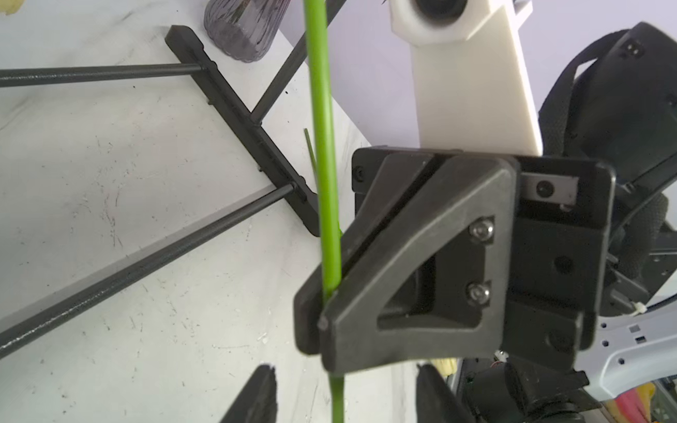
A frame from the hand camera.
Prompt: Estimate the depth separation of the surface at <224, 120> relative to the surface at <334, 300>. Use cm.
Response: ~36.0 centimetres

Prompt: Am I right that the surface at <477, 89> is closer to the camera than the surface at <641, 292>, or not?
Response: yep

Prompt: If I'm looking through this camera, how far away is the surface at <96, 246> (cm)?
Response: ~28.3 centimetres

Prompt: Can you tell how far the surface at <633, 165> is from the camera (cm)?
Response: ~16.3 centimetres

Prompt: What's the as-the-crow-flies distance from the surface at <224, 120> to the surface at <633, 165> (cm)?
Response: ~41.4 centimetres

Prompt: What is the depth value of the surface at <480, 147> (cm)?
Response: ~14.4 centimetres

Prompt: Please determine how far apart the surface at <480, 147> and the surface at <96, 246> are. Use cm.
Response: ~29.0 centimetres

